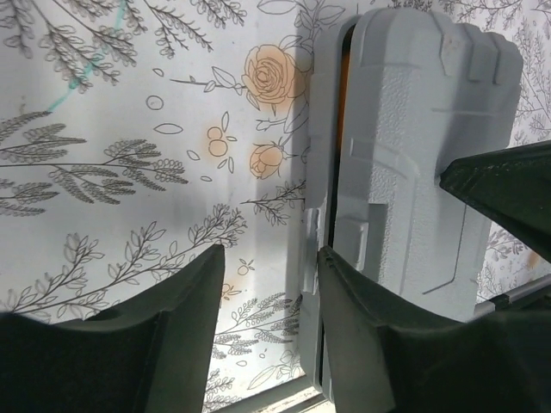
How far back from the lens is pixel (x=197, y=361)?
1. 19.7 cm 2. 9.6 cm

2. 9.6 cm

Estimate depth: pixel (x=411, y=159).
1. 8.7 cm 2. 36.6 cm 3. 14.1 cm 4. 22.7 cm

3. 14.1 cm

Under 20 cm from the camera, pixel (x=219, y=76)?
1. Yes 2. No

1. Yes

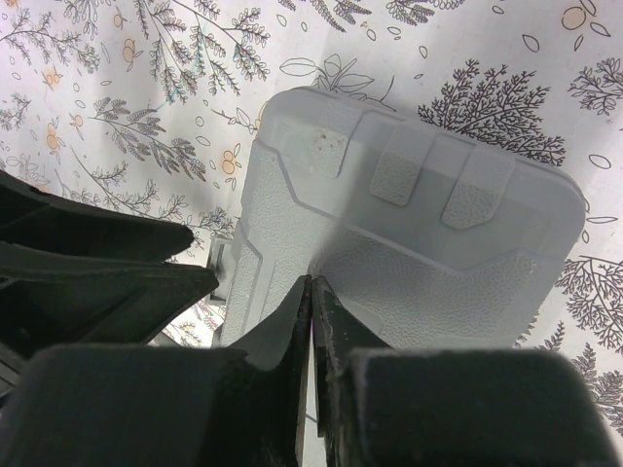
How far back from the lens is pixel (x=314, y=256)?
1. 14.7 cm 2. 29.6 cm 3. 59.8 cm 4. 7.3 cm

1. 14.7 cm

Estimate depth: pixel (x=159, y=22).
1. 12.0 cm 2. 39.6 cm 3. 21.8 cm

3. 21.8 cm

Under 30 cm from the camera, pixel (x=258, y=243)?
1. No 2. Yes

2. Yes

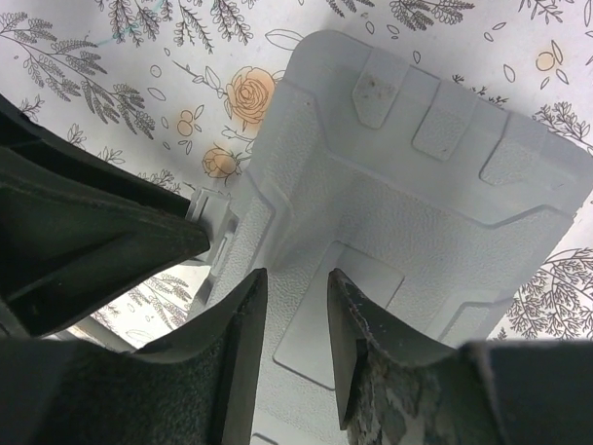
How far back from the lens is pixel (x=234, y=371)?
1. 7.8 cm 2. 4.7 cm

1. 7.8 cm

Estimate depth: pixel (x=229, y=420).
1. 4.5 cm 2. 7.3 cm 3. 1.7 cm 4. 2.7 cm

2. 7.3 cm

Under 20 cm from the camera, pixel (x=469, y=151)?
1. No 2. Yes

2. Yes

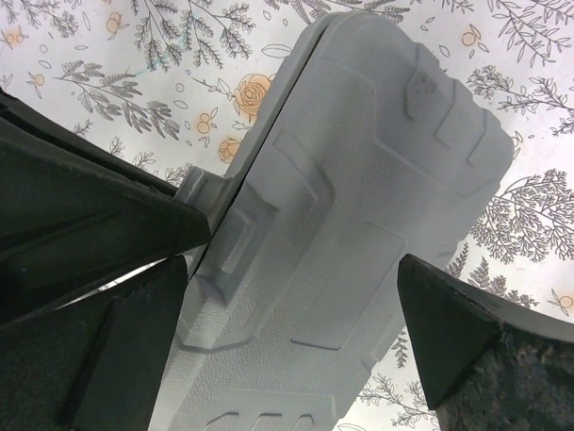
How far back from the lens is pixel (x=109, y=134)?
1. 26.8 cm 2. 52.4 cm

1. 26.8 cm

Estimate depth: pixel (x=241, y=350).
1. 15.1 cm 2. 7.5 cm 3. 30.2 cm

1. 15.1 cm

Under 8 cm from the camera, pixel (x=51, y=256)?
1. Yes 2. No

2. No

